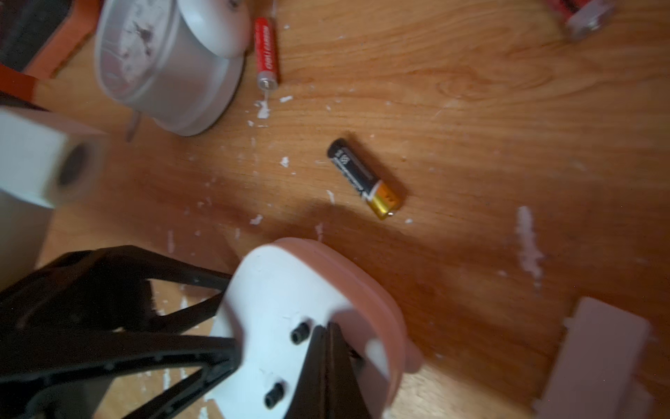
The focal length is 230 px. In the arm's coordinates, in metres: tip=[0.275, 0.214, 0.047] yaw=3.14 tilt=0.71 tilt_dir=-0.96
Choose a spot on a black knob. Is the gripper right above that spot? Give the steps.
Black knob: at (300, 332)
Where the gripper would land: (361, 308)
Gap right in the image ≈ -0.012 m
Gap up in the image ≈ 0.001 m
Image right, in the arm's axes = (cos(yaw), sin(yaw)) = (cos(3.14), sin(3.14)) = (-1.000, 0.002)
Image up, in the arm's axes = (-sin(yaw), cos(yaw)) = (-0.002, -1.000)
Move = gap right × image right + gap up × image up = -0.012 × (-1.000, 0.002) + 0.001 × (-0.002, -1.000) = (0.012, -0.001) m
Target = tip + move = (0.275, 0.214) + (0.012, -0.001) = (0.287, 0.213) m
Length of the move = √(0.012² + (-0.001)²) = 0.012 m
Lined up (within 0.02 m)? 0.012 < 0.02, so yes
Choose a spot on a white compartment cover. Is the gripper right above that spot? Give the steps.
White compartment cover: at (597, 355)
Where the gripper would land: (361, 308)
Gap right in the image ≈ 0.094 m
Gap up in the image ≈ -0.003 m
Image right, in the arm's axes = (cos(yaw), sin(yaw)) = (cos(3.14), sin(3.14)) = (-1.000, 0.002)
Image up, in the arm's axes = (-sin(yaw), cos(yaw)) = (-0.002, -1.000)
Move = gap right × image right + gap up × image up = 0.094 × (-1.000, 0.002) + (-0.003) × (-0.002, -1.000) = (-0.094, 0.003) m
Target = tip + move = (0.275, 0.214) + (-0.094, 0.003) = (0.181, 0.217) m
Length of the move = √((-0.094)² + 0.003²) = 0.094 m
Lined up (within 0.02 m)? 0.094 ≥ 0.02, so no
